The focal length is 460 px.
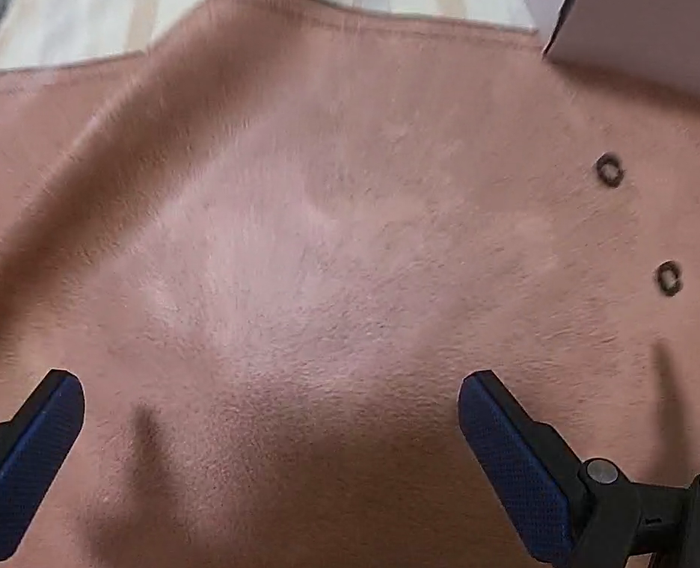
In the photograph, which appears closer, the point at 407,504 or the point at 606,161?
the point at 407,504

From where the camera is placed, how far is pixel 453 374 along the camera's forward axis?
14.8cm

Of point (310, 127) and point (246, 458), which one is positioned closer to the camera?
point (246, 458)

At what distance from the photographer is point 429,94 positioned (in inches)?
6.59

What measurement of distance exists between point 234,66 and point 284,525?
16.3 cm

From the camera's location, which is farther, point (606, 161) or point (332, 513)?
point (606, 161)

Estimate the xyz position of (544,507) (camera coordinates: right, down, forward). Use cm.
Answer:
(3.9, 4.3, 7.5)

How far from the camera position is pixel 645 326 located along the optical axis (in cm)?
15.4

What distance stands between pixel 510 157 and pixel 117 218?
0.484 ft

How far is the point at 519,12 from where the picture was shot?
18.0cm

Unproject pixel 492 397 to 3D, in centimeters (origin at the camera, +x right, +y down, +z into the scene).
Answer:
(3.5, 2.8, 10.5)

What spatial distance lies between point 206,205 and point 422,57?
0.347 ft

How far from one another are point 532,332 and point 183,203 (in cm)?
13.1

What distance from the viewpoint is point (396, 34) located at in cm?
17.3

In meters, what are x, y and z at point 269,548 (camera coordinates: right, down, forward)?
(-0.023, 0.090, 0.134)

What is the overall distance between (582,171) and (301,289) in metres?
0.12

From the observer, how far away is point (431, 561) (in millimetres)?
136

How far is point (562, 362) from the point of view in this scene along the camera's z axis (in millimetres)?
150

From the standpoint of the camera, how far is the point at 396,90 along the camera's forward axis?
16.7 centimetres

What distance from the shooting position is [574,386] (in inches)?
5.85

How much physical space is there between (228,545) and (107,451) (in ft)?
0.17
